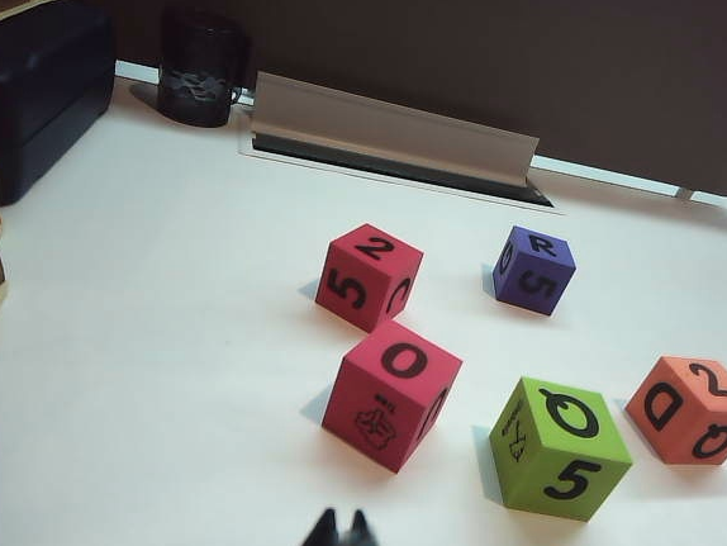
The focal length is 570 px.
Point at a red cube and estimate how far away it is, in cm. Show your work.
Pixel: (371, 267)
Endpoints: (346, 318), (387, 235)
Size in pixels = √((387 - 346)² + (318 - 235)²) = 93 px
Real size ≈ 6.6 cm
Depth = focal length × real size / size in pixels = 570 × 6.6 / 93 = 40.5 cm
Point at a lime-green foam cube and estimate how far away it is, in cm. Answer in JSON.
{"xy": [560, 452], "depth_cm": 28.4}
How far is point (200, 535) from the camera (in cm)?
24.8
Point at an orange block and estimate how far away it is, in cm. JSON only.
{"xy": [693, 411], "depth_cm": 36.1}
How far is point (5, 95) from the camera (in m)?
0.358
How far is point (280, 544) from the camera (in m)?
0.255
